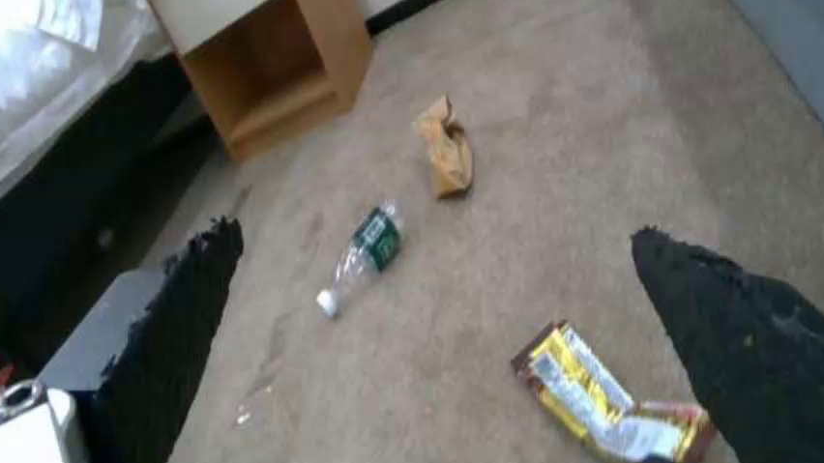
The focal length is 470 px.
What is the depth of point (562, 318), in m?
0.547
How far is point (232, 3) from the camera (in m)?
1.144
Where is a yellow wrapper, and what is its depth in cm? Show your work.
Pixel: (599, 397)
Edges: (521, 349), (698, 459)
Span in the image = sqrt((698 - 521)^2 + (459 - 349)^2) = 208 px
True span ≈ 19.4 cm
Depth = focal length * true span / span in the image = 470 * 19.4 / 208 = 43.8 cm
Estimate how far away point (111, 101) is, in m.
1.154
